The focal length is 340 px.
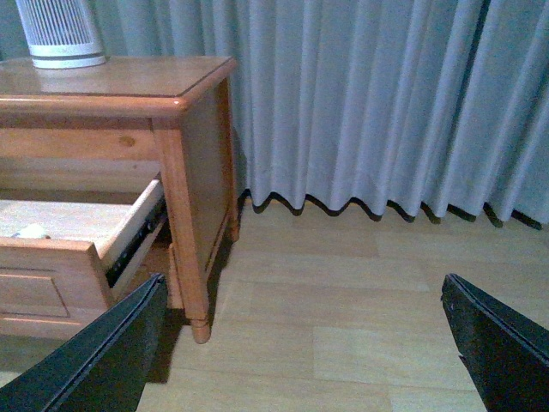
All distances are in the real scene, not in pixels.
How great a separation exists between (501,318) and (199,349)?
70.1 cm

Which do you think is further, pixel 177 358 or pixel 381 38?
pixel 381 38

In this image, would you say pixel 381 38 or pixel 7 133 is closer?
pixel 7 133

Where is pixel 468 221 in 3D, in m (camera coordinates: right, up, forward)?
(0.660, -0.037, 1.154)

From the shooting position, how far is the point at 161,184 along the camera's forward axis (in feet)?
1.706

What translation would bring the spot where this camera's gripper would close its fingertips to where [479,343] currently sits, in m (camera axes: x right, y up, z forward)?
(0.043, -0.011, -0.017)

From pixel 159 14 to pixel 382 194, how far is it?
0.795 meters

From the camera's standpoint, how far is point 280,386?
63.0cm

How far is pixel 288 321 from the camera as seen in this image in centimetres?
76.4

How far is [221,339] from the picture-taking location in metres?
0.717

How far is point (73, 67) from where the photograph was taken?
25.49 inches

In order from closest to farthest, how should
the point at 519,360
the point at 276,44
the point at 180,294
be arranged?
the point at 519,360
the point at 180,294
the point at 276,44

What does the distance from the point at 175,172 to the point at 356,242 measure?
696 mm

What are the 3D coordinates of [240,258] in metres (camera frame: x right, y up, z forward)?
(-0.095, -0.136, 0.954)

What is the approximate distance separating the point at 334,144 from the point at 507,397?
985 millimetres

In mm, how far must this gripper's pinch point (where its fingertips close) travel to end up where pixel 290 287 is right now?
781

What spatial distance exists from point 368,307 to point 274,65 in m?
0.664

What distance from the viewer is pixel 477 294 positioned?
3.40 inches

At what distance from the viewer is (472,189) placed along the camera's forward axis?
3.513 ft

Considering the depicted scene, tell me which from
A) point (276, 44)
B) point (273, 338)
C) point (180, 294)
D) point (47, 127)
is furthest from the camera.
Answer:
point (276, 44)

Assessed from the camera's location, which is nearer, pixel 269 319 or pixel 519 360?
pixel 519 360

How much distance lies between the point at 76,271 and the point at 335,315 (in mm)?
582

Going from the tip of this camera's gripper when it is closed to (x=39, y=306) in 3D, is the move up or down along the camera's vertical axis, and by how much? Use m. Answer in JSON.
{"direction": "down", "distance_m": 0.083}

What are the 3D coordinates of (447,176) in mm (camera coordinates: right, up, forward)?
(517, 101, 1017)

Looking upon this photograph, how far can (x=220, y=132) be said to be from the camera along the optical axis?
2.368 feet

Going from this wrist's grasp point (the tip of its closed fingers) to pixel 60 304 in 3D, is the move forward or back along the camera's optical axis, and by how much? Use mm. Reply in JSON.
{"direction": "forward", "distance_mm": 264}

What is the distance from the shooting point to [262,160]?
104.5 centimetres
